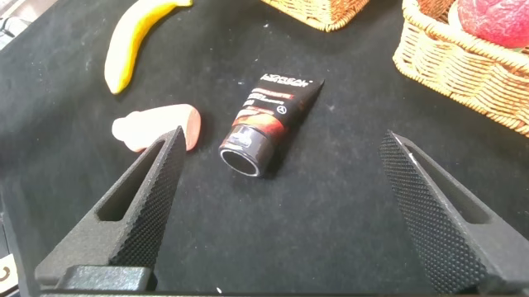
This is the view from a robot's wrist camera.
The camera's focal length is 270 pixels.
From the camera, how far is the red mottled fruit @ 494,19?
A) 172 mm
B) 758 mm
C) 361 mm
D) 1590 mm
A)
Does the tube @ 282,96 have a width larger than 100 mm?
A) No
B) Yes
A)
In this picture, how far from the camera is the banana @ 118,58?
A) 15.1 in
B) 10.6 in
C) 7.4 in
A)
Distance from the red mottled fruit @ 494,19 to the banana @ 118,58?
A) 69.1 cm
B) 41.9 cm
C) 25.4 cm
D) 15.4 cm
B)
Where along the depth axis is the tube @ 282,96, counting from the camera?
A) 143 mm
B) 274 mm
B)
